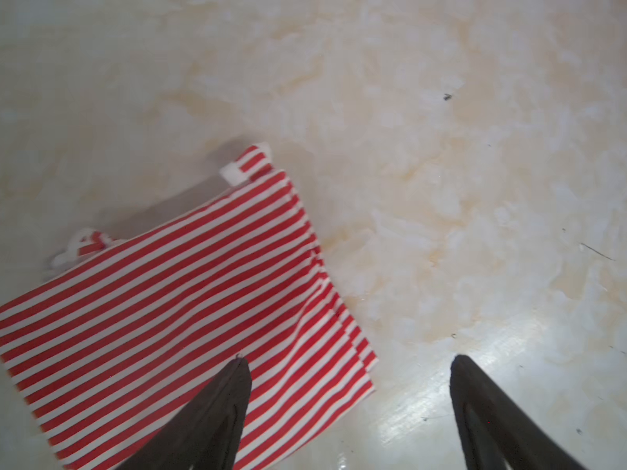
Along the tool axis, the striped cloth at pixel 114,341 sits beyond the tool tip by 65 millimetres.
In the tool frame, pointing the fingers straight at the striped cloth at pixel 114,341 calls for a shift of 152 millimetres left and 54 millimetres down.
